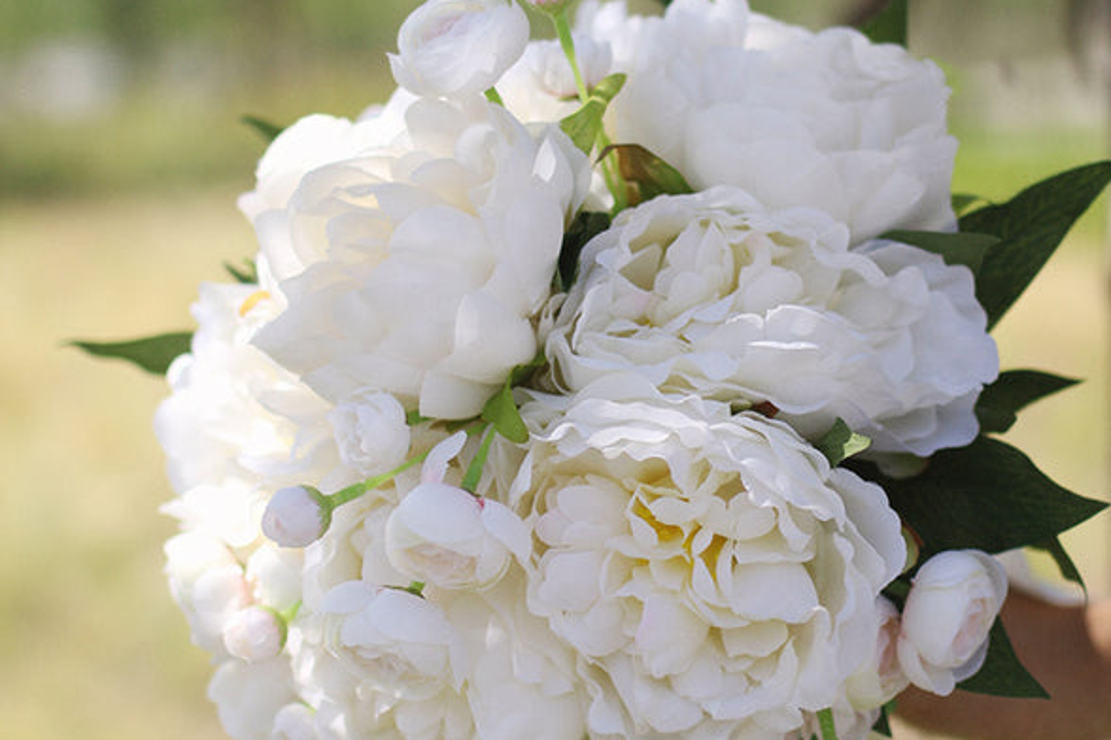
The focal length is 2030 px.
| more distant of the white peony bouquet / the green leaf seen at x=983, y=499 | The green leaf. |
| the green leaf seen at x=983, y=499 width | 3 centimetres. |
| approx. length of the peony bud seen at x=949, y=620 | 4 centimetres. |
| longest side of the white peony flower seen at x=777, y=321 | 12 centimetres. |
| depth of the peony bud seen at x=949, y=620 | 54 centimetres. |
